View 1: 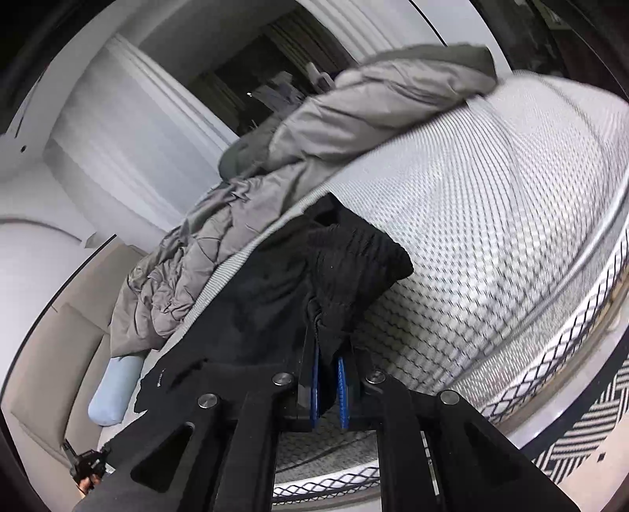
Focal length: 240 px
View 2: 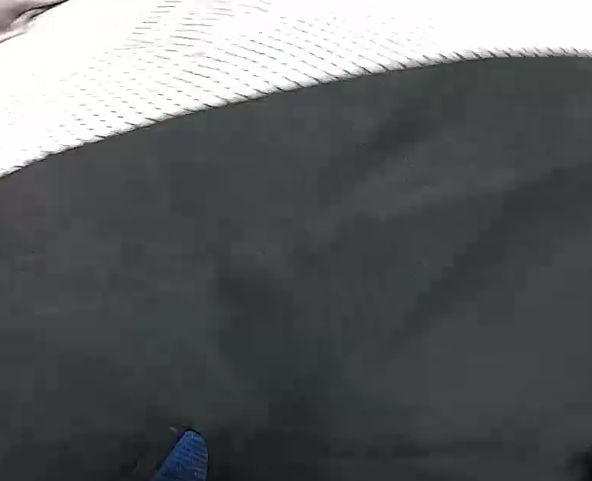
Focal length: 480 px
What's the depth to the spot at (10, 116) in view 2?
roughly 29.0 cm
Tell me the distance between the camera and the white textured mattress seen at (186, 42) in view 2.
roughly 31.5 cm
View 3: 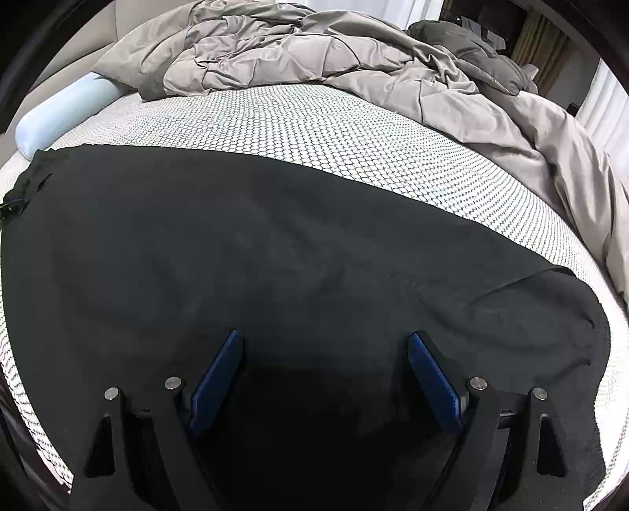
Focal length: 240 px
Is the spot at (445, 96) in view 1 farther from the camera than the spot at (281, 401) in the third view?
yes
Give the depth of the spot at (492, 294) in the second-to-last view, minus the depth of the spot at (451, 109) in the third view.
-24.5 cm
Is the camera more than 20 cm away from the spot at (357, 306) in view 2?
no
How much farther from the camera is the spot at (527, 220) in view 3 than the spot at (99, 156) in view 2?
8.8 cm
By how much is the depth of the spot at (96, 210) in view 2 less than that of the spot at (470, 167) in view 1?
5.5 cm
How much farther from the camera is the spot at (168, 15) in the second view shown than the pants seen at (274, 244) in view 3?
20.2 cm
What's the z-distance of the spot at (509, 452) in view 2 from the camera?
roughly 10.8 cm
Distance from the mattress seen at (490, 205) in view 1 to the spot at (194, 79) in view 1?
roughly 444.9 cm
